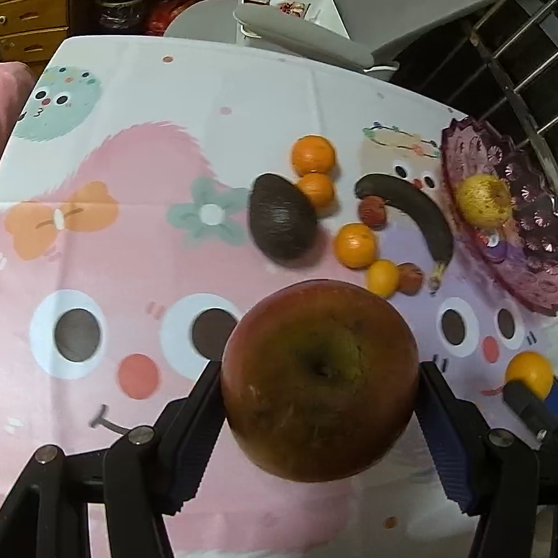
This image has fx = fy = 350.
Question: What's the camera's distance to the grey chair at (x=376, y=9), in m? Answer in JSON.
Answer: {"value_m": 0.56}

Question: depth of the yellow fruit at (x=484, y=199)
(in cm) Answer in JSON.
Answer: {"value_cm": 37}

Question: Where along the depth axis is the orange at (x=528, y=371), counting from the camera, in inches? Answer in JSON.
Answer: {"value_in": 7}

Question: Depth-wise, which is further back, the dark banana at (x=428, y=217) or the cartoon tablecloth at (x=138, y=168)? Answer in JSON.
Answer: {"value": "dark banana"}

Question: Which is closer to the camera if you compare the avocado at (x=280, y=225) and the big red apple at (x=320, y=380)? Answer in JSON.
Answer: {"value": "big red apple"}

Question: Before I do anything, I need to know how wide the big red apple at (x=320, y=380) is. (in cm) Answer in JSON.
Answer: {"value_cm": 6}

